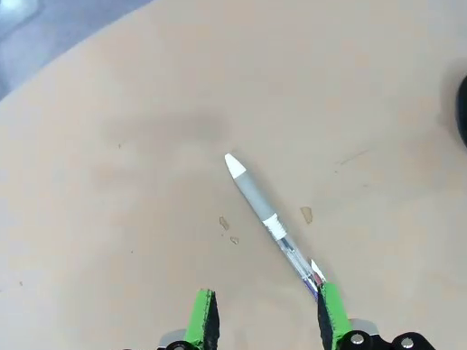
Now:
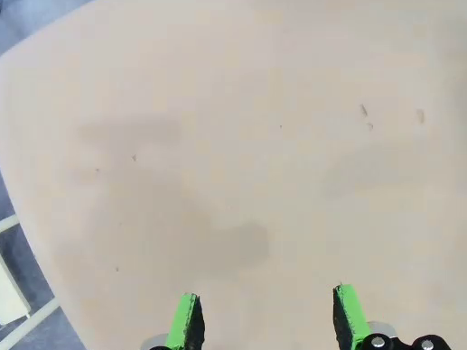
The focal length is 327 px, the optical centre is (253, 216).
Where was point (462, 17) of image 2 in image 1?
[377, 54]
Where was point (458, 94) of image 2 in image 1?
[369, 171]
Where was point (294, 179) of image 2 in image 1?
[156, 303]
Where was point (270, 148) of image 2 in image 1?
[126, 275]
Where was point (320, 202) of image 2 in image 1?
hidden
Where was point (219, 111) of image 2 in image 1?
[73, 242]
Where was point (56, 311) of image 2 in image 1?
hidden
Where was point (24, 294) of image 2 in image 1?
hidden
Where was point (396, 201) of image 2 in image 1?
[281, 316]
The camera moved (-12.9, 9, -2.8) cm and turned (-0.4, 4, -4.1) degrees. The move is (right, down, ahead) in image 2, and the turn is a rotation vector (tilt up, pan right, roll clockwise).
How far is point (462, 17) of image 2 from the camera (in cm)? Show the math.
In image 1: (377, 54)
Lens distortion: too large to triangulate
Estimated depth ≈ 24.0 cm
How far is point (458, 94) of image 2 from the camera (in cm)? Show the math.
In image 1: (369, 171)
Lens distortion: too large to triangulate
Estimated depth ≈ 25.8 cm
